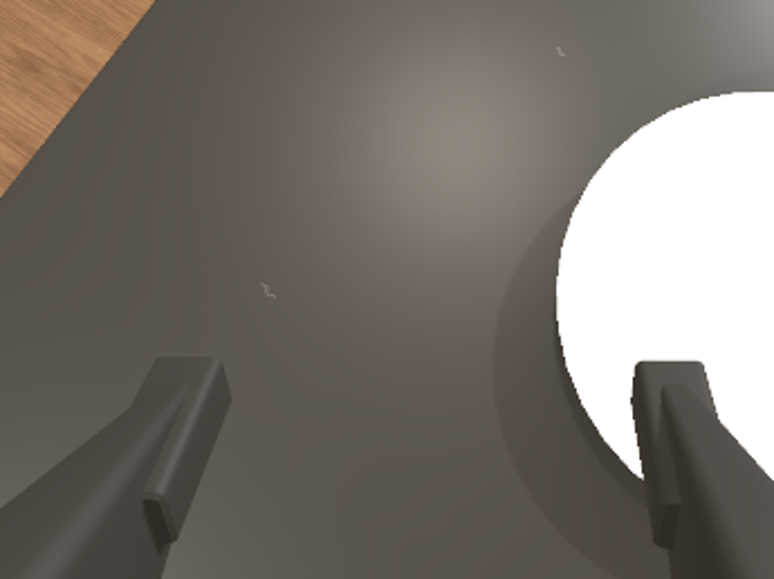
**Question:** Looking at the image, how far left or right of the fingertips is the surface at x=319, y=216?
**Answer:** Left 58 millimeters.

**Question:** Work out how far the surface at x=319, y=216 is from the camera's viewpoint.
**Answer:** Approx. 296 millimeters.

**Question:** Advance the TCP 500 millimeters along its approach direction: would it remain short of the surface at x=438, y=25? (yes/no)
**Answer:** No.

